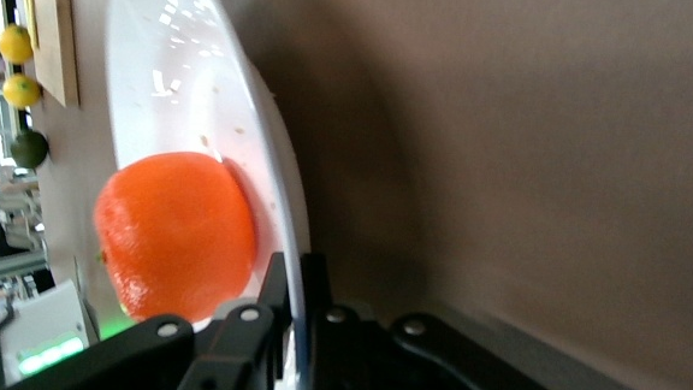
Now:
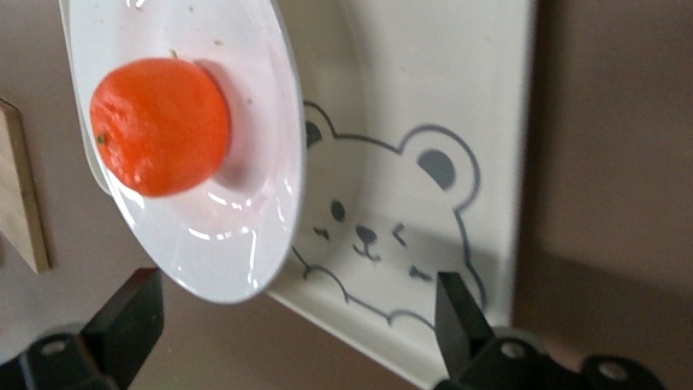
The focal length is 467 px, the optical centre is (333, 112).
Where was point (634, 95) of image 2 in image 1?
out of view
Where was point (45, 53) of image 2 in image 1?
out of view
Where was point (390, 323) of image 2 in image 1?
out of view
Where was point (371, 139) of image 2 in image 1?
out of view
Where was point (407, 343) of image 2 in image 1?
out of view
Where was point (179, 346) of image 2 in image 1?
hidden
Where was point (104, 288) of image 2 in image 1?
hidden
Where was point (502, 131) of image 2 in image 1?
out of view
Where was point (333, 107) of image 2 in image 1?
out of view
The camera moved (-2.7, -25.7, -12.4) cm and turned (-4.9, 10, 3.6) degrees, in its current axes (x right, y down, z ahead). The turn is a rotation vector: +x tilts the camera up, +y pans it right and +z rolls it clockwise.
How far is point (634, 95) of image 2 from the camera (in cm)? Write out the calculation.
Match in image 1: out of view, so can't triangulate
Estimated depth ≈ 13.5 cm
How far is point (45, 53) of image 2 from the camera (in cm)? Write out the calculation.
Match in image 1: out of view, so can't triangulate
Estimated depth ≈ 47.2 cm
